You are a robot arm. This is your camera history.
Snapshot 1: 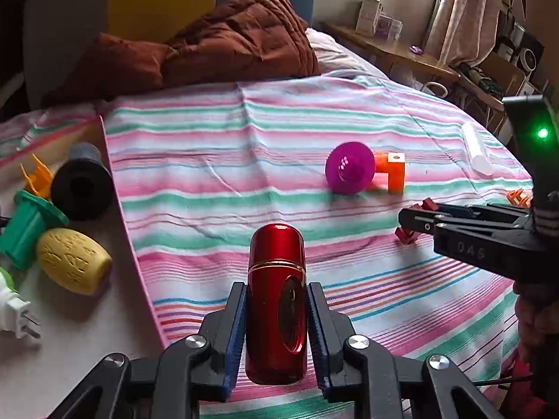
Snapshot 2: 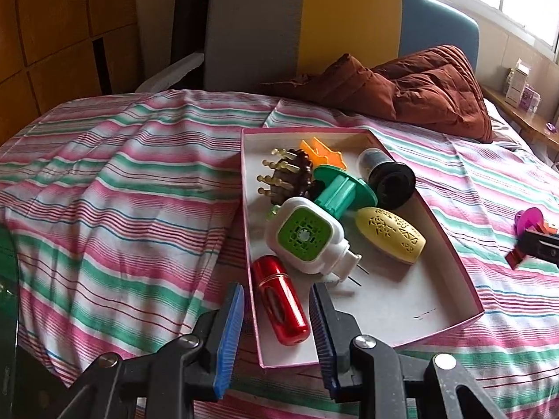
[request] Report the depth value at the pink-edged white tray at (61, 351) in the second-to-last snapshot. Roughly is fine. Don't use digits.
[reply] thirteen centimetres
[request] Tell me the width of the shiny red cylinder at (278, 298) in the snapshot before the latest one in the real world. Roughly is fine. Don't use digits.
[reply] two centimetres
